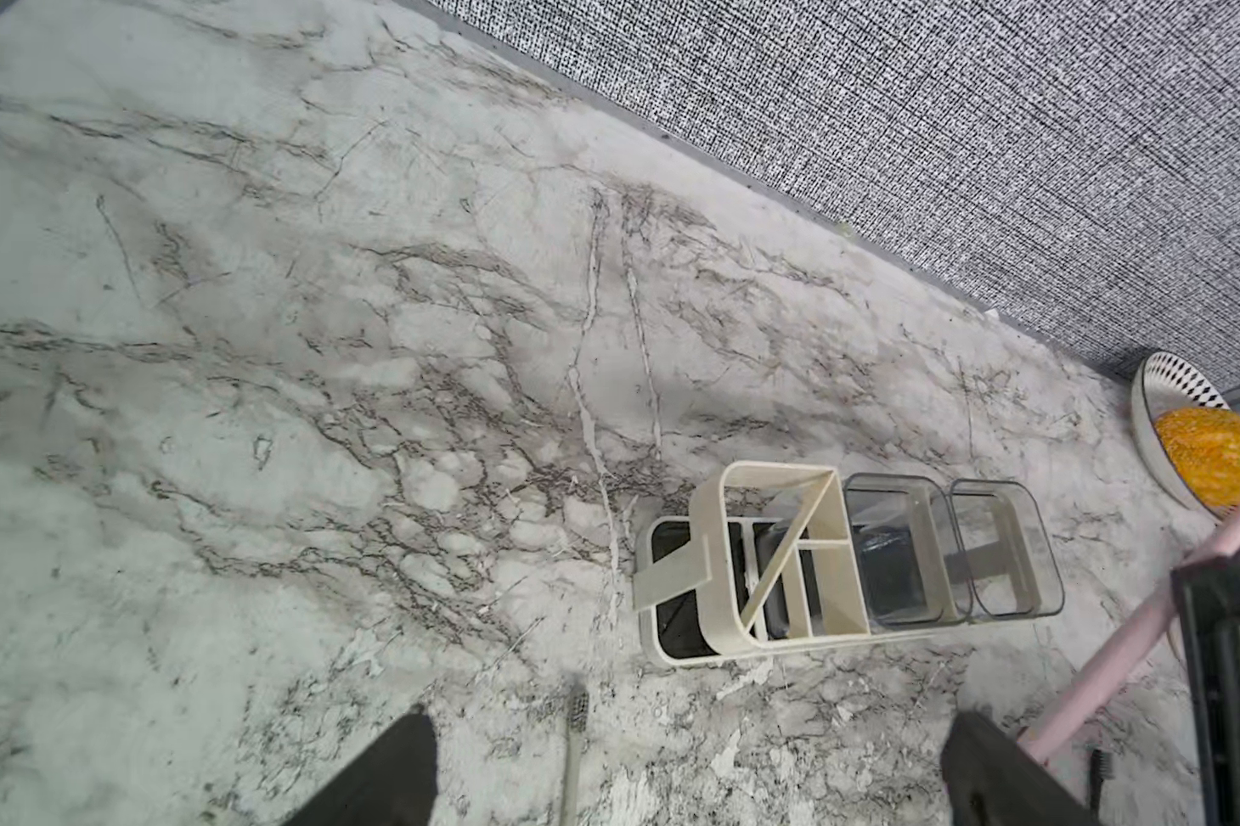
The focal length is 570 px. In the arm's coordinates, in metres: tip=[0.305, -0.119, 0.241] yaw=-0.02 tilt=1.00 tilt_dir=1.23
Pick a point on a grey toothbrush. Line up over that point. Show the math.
Grey toothbrush: at (581, 695)
Spot straight below the gripper: (479, 725)
Gap right in the image ≈ 0.050 m
Gap up in the image ≈ 0.013 m
Image right, in the arm's axes = (cos(yaw), sin(yaw)) = (cos(-0.02), sin(-0.02)) = (1.000, -0.020)
Image up, in the arm's axes = (-sin(yaw), cos(yaw)) = (0.020, 1.000)
Move = gap right × image right + gap up × image up = 0.050 × (1.000, -0.020) + 0.013 × (0.020, 1.000) = (0.050, 0.012) m
New position = tip + move = (0.305, -0.119) + (0.050, 0.012) = (0.355, -0.107) m
Distance to move = √(0.050² + 0.012²) = 0.051 m
Lined up before the move (within 0.02 m)? 0.051 ≥ 0.02, so no
